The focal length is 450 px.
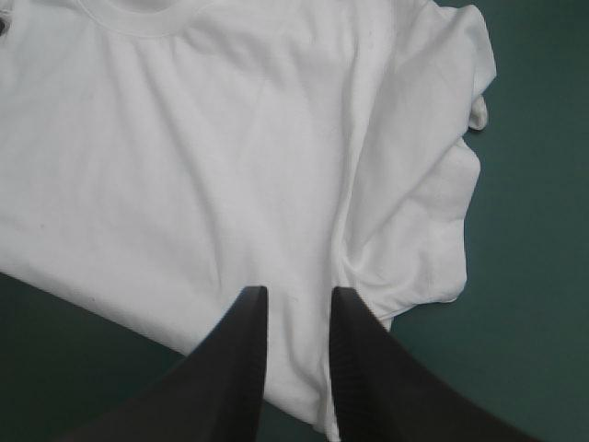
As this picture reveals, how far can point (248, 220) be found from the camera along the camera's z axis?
0.32 metres

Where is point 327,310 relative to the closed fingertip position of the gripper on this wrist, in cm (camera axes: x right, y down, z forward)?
(2.0, 4.0, 17.4)

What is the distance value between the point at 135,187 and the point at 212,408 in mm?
298

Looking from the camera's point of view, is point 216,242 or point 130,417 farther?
point 216,242

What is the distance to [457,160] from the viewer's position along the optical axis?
1.013ft

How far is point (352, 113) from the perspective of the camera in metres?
0.33

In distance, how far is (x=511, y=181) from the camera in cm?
30.3

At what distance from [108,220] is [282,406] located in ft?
0.59

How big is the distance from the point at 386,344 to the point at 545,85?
0.968ft

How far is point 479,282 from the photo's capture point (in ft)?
0.95

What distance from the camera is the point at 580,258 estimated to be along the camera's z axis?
28.4 cm

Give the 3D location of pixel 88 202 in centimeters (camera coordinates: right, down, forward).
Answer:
(-15.4, 0.2, 34.4)

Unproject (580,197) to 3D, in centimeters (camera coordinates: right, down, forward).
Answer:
(18.3, -0.1, 29.3)

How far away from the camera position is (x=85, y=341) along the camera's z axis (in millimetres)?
318

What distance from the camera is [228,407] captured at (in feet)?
0.22

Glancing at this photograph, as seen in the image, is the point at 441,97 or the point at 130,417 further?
the point at 441,97

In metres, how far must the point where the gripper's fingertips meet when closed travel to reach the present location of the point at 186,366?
0.05

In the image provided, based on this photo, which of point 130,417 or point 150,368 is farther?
point 150,368

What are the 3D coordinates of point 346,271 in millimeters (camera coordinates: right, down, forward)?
(35, 48, 302)

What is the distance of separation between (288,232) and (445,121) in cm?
13.4

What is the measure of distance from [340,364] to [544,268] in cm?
23.5

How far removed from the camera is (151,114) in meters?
0.36

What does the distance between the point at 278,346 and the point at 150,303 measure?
0.10 metres

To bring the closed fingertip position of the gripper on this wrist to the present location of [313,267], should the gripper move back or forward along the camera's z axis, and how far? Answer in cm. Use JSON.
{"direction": "forward", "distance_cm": 18.3}

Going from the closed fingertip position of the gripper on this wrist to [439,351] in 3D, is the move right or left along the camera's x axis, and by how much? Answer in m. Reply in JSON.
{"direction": "right", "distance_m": 0.089}
